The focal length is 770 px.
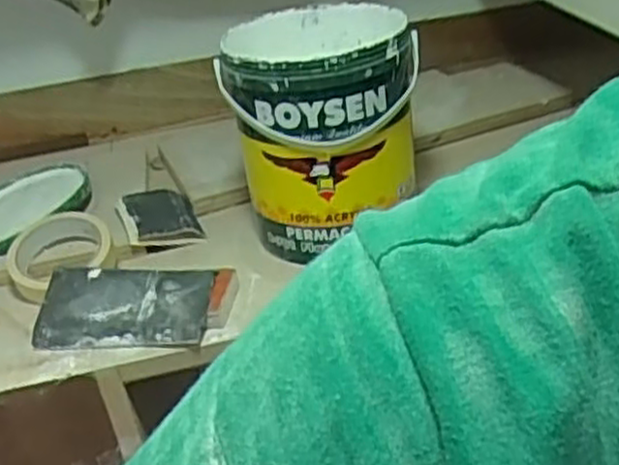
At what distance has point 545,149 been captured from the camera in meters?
0.21

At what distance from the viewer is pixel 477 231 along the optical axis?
0.631 feet

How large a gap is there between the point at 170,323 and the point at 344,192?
0.613ft

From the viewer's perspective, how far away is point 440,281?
184 millimetres

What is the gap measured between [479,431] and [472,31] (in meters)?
0.94

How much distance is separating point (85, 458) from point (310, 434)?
531mm

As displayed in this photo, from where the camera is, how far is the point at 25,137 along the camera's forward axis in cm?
92.6

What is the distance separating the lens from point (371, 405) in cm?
17.9

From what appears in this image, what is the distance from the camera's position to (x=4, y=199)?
0.81 metres

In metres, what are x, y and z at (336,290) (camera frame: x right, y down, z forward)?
(0.007, 0.015, 0.196)

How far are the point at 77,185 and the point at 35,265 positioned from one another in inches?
3.77

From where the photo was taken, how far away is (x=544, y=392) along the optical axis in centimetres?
17.2

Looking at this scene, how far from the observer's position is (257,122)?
24.91 inches

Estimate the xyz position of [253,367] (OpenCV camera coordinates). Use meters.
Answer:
(-0.015, 0.036, 0.204)

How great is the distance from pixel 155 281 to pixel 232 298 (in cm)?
6.8

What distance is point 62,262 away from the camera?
738 mm

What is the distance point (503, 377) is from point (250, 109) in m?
0.48

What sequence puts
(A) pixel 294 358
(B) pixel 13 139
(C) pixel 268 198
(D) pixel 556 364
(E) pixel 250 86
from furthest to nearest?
(B) pixel 13 139 > (C) pixel 268 198 > (E) pixel 250 86 > (A) pixel 294 358 > (D) pixel 556 364

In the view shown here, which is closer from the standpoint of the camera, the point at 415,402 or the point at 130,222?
the point at 415,402

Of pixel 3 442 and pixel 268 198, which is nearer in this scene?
pixel 3 442

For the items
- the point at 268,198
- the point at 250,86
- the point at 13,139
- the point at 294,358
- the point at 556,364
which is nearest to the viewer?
the point at 556,364

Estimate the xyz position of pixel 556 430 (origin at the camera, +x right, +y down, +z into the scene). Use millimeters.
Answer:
(55, 44, 171)

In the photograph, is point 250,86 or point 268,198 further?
point 268,198
